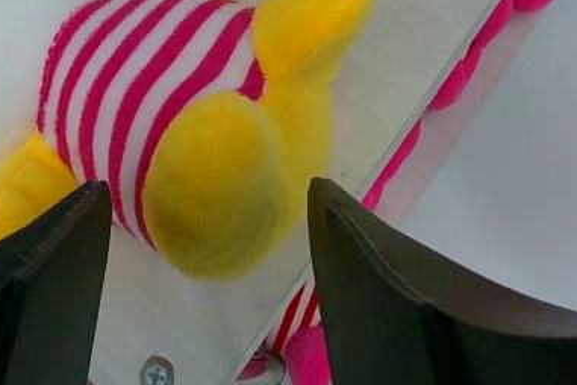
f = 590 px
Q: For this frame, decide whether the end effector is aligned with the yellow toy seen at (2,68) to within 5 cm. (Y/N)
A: N
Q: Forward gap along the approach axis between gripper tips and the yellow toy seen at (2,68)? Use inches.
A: 1.7 in
